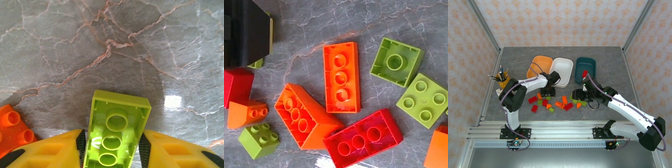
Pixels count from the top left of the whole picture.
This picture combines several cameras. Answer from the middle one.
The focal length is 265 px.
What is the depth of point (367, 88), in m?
0.24
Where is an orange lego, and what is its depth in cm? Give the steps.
Pixel: (304, 114)
Opposite edges: (290, 133), (317, 103)
Span in pixels = sqrt((317 - 290)^2 + (133 - 103)^2) = 40 px
True span: about 3.9 cm
Distance from the camera = focal length * true span / span in pixels = 265 * 3.9 / 40 = 25.8 cm
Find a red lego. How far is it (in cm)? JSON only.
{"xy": [362, 139], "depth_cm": 23.5}
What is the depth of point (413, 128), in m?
0.23
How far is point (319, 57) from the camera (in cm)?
26.9
